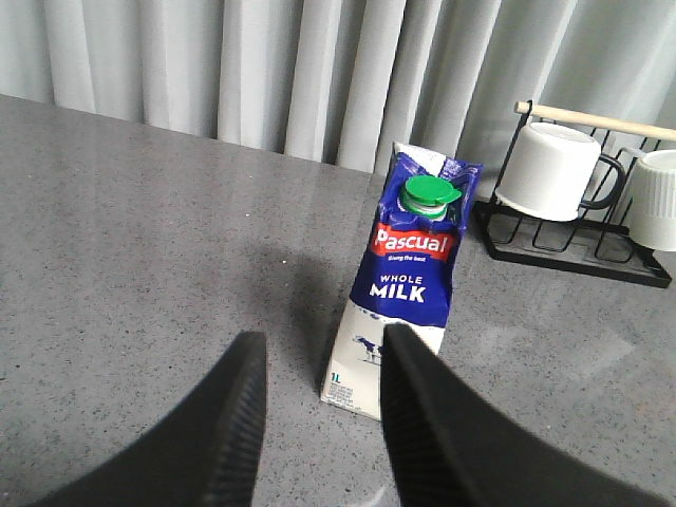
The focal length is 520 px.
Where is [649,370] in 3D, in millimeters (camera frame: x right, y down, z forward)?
(305, 138, 513)

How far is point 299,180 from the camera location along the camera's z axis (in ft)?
2.40

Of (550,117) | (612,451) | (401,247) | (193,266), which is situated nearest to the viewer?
(401,247)

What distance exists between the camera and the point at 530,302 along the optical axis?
0.58 m

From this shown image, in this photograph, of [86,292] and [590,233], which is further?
[590,233]

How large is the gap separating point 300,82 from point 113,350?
457mm

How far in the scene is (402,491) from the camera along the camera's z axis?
9.2 cm

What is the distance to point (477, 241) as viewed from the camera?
671 millimetres

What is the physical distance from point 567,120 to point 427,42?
20.7cm

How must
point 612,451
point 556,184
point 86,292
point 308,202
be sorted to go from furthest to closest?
point 308,202
point 556,184
point 86,292
point 612,451

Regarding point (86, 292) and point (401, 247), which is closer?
point (401, 247)

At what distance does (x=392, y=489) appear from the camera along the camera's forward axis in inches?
14.10

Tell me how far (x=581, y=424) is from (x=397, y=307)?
8.70 inches

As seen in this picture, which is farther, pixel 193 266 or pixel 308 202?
pixel 308 202

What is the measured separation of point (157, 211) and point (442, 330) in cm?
38.8

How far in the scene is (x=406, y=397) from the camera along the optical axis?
90mm

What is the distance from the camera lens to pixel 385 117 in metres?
0.76

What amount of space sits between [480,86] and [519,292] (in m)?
0.31

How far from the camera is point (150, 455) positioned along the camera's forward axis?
0.07m

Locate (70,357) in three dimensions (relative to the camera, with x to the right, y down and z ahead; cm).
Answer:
(-21.1, 10.0, 41.0)

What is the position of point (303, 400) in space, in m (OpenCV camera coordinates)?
(-0.028, 0.134, 0.409)

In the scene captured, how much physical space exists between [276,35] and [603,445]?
61.7cm

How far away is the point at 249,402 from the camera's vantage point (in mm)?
92
